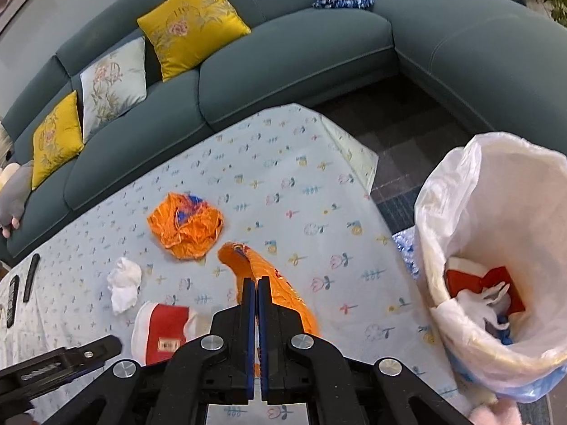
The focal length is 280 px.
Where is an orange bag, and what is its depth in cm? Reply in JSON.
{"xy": [191, 219], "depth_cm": 37.5}
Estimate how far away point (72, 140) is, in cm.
112.4
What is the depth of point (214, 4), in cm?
91.9
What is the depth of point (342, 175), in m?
0.337
